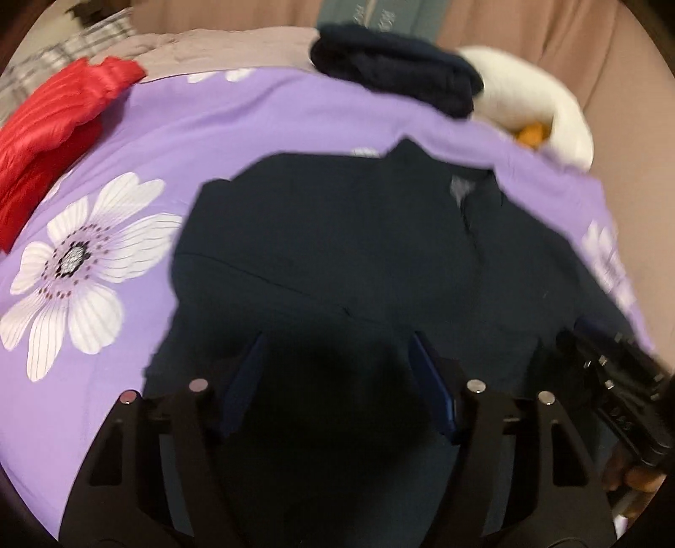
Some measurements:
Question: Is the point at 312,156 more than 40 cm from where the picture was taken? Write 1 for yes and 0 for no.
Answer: 0

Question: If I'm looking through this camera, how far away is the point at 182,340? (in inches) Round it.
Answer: 5 in

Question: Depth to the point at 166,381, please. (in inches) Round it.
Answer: 5 in

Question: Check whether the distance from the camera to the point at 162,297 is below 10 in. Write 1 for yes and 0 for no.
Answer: 1

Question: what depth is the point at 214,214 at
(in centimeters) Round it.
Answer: 18 cm

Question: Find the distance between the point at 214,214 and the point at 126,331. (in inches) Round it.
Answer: 5 in

